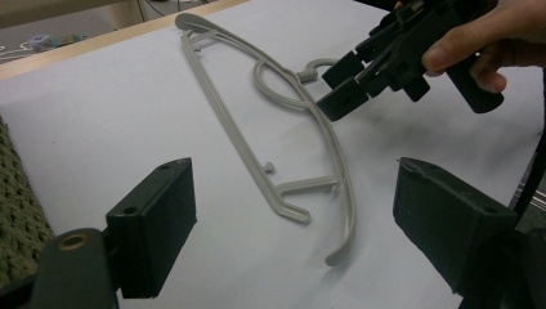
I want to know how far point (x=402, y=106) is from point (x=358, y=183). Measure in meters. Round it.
0.14 m
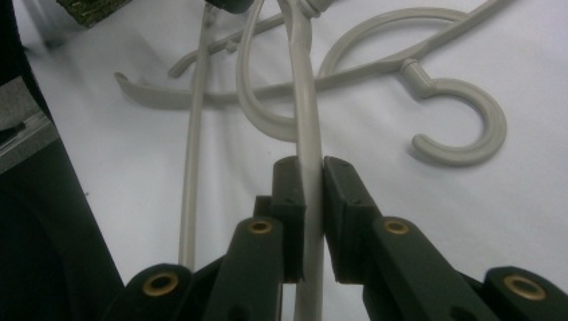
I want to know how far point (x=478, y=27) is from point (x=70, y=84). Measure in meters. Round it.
0.36 m
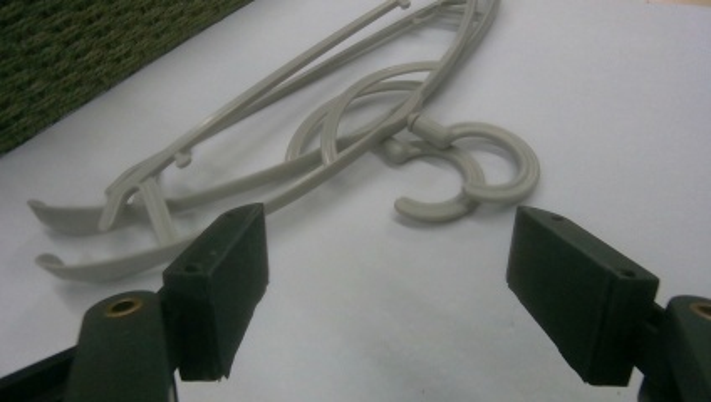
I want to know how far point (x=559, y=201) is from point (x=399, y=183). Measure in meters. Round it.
0.09 m
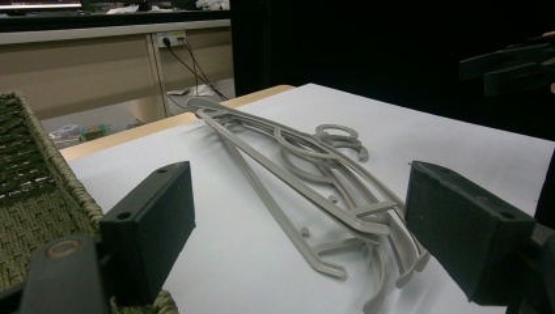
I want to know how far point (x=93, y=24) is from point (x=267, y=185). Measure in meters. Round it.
1.39 m
